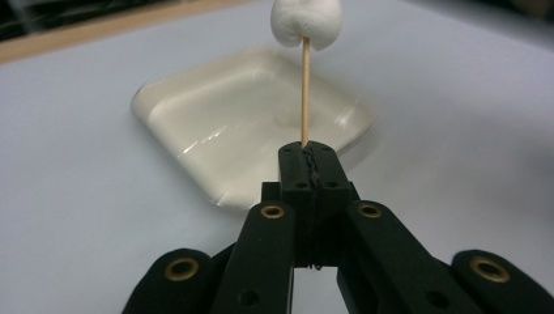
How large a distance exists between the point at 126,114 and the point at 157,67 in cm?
7.3

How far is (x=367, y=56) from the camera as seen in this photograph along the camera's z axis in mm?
326

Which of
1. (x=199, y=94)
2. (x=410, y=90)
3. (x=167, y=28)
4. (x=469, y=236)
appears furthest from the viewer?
(x=167, y=28)

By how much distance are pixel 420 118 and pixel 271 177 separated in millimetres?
155

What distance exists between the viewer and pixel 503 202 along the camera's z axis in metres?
0.198

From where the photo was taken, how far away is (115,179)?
18.7 centimetres

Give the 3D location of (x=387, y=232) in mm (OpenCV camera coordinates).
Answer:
(26, 17, 65)

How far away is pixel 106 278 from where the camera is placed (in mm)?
145

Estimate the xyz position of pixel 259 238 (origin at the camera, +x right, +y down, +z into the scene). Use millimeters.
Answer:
(-4, 18, 63)

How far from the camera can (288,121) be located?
0.773 ft

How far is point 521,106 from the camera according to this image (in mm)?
280

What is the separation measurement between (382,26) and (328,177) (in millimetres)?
377

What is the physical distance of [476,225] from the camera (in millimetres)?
183

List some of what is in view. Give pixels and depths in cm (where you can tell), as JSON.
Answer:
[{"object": "thin wooden skewer", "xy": [305, 92]}, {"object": "tray", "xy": [229, 130], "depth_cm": 22.4}, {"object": "white marshmallow", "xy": [306, 22], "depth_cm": 11.3}]

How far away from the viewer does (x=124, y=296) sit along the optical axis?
14.0 cm

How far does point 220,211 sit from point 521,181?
8.85 inches

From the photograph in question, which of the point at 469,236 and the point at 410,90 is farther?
the point at 410,90

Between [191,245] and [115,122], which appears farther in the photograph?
[115,122]
